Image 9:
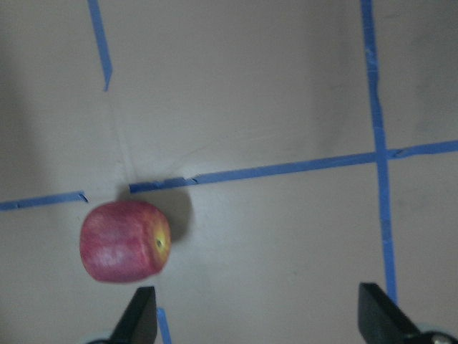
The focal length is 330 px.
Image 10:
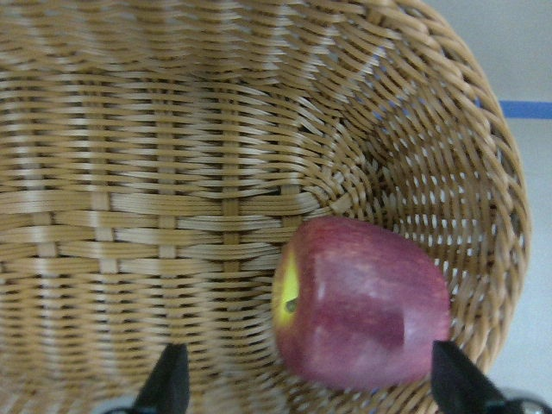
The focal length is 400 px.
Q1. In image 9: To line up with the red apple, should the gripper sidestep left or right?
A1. Left.

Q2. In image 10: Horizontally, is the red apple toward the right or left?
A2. Right.

